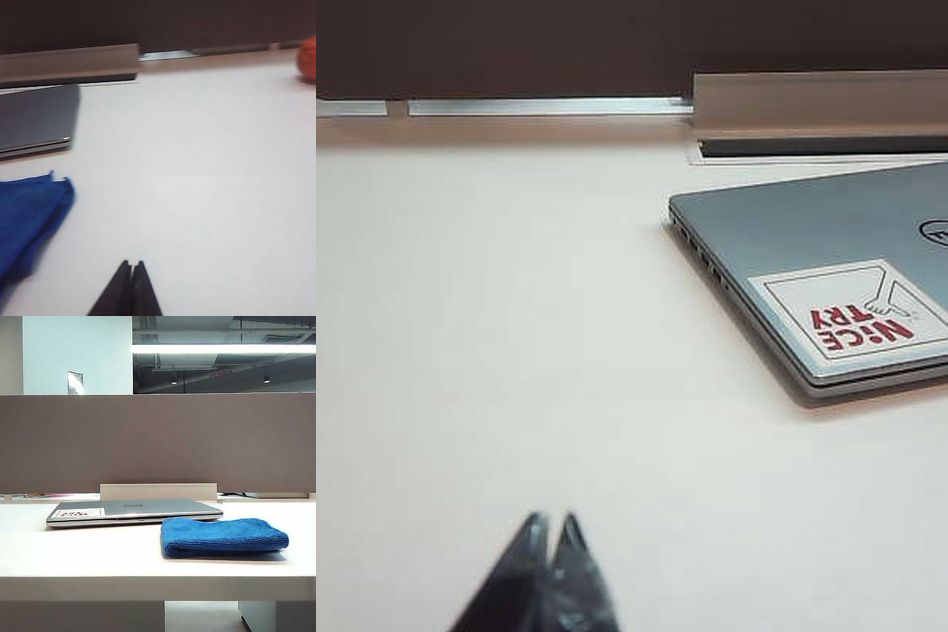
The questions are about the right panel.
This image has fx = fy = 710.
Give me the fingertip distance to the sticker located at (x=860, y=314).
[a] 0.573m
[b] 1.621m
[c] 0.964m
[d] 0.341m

[d]

